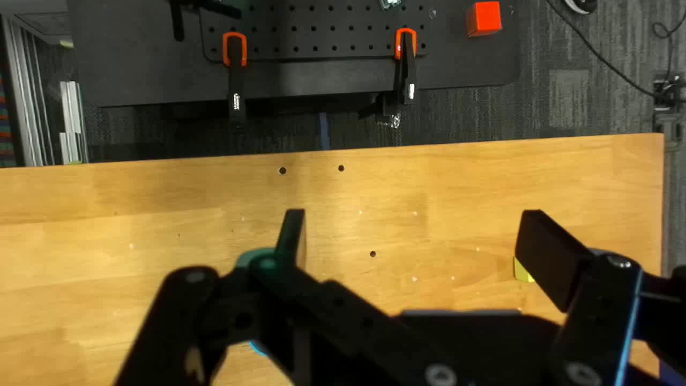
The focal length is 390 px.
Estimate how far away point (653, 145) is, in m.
0.70
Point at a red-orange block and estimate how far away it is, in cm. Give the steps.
Position in the image: (484, 23)
Opposite edges: (467, 20), (500, 17)
Apparent span = √((500 − 467)² + (20 − 17)²) = 33 px
Physical span ≈ 4.9 cm
Distance from the camera = focal length × physical span / apparent span = 390 × 4.9 / 33 = 57.9 cm
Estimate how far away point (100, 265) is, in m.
0.51
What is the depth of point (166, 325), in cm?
8.8
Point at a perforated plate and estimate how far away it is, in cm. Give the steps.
Position in the image: (296, 30)
Opposite edges: (203, 31), (429, 26)
Apparent span = √((429 − 203)² + (31 − 26)²) = 226 px
Physical span ≈ 32.1 cm
Distance from the camera = focal length × physical span / apparent span = 390 × 32.1 / 226 = 55.4 cm
